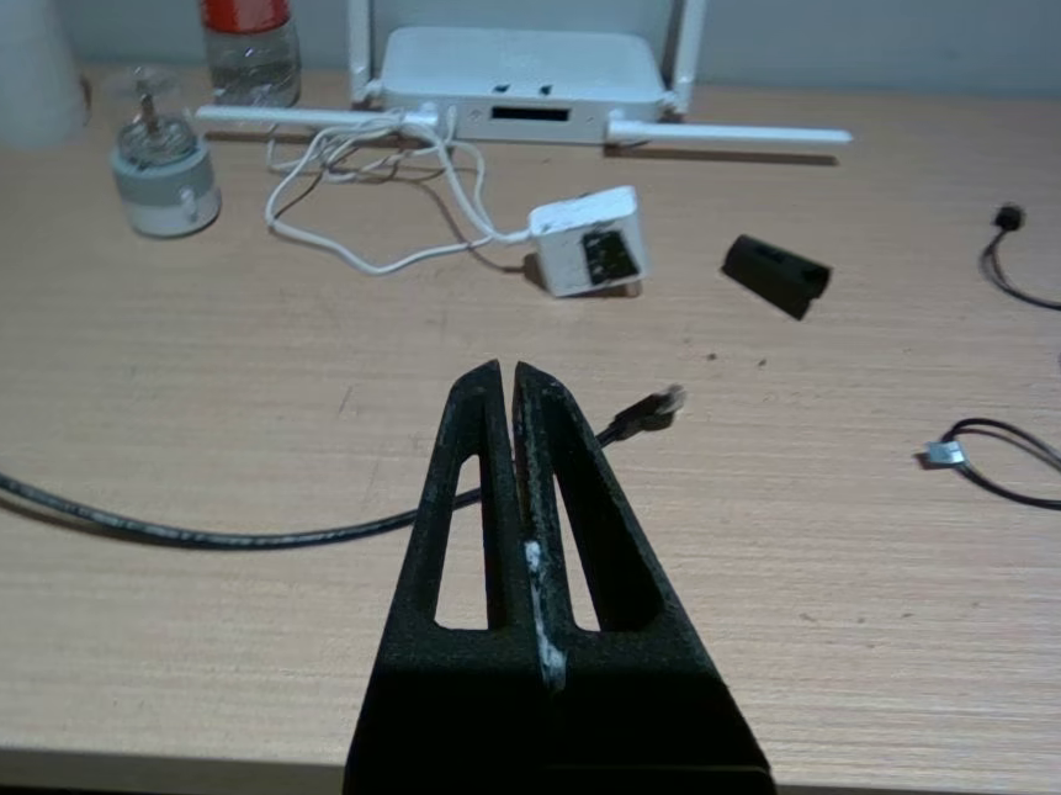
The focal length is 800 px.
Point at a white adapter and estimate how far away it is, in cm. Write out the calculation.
Position in the image: (588, 237)
Edge pixels: (537, 256), (640, 230)
Apparent size = √((640 - 537)² + (256 - 230)²) = 106 px
Real size ≈ 5.7 cm
Distance from the camera = focal length · real size / apparent size = 800 · 5.7 / 106 = 43.0 cm
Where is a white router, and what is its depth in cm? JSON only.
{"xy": [532, 86], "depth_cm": 56.2}
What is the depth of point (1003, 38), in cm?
60.7
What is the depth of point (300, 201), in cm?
50.6
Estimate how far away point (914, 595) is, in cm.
32.4
